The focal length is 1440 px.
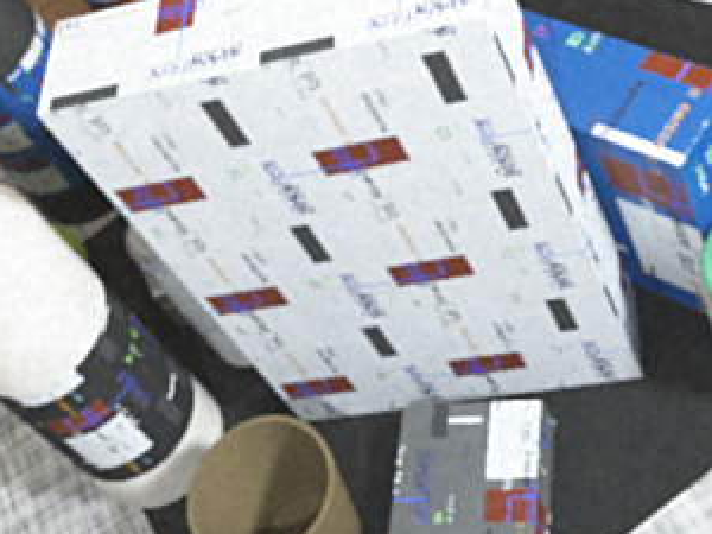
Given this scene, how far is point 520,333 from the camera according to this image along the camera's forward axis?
2.603ft

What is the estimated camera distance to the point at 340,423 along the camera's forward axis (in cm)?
88.6

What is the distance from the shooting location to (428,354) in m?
0.82

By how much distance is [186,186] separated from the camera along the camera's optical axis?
27.08 inches

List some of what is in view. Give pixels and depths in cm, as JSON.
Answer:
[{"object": "box", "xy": [473, 487], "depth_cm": 80.0}, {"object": "bottle", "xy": [34, 326], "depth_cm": 74.4}]

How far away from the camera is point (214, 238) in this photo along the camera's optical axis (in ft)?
2.38

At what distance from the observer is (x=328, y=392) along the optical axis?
862 millimetres

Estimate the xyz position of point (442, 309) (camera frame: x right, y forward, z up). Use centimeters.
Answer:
(4.6, 77.6, -2.3)

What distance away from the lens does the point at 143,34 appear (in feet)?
2.12

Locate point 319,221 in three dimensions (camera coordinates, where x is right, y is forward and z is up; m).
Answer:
(-0.018, 0.709, 0.022)

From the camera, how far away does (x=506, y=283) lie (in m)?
0.75
